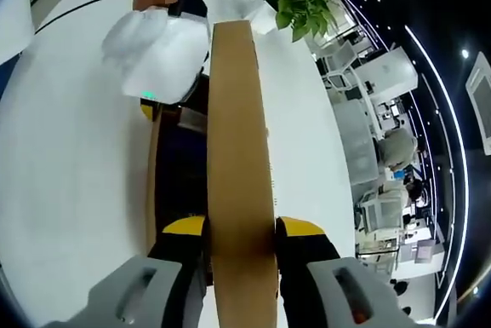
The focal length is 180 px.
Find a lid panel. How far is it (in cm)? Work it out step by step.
Position in the image: (240, 152)
Edges: (207, 181), (270, 177)
Apparent span = √((270 - 207)² + (181 - 177)²) = 63 px
True span ≈ 4.1 cm
Distance = focal length · true span / apparent span = 180 · 4.1 / 63 = 11.7 cm
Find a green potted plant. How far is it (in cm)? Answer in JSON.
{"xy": [295, 2], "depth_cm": 42.7}
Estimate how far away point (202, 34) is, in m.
0.129
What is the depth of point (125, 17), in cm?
8.6
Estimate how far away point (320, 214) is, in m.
0.494
